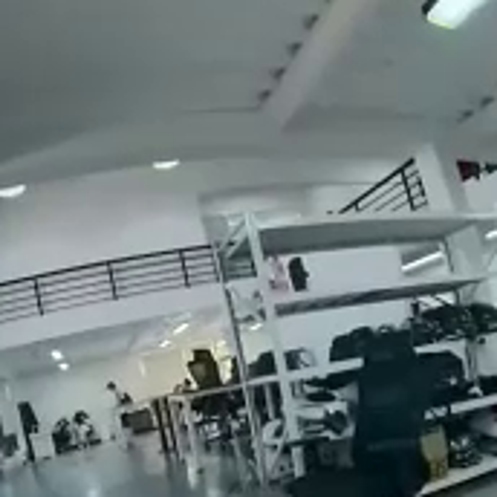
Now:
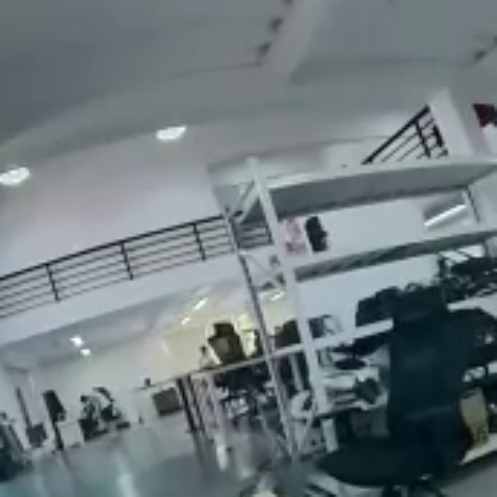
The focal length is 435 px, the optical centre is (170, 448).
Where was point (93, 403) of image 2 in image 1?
[67, 417]
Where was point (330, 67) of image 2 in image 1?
[324, 116]
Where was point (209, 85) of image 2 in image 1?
[210, 123]
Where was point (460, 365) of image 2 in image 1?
[424, 404]
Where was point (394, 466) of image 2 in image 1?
[357, 493]
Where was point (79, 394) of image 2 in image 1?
[53, 408]
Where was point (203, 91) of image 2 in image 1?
[203, 129]
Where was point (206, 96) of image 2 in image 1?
[205, 135]
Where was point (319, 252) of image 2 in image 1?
[299, 291]
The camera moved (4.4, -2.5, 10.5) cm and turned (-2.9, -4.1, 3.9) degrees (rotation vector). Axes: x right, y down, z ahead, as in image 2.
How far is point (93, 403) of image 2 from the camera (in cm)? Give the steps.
Same point in image 1: (67, 417)
Lens distortion: small
With the camera's turn undone = (67, 417) rotated by (2.9, 4.1, -3.9) degrees = (96, 401)
Shift in x = 96 - 93 = 3 px, too small to triangulate
Depth by eye ≈ 480.2 cm
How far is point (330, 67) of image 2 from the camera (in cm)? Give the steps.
Same point in image 1: (324, 116)
Lens distortion: too large to triangulate
Depth by eye ≈ 228.5 cm
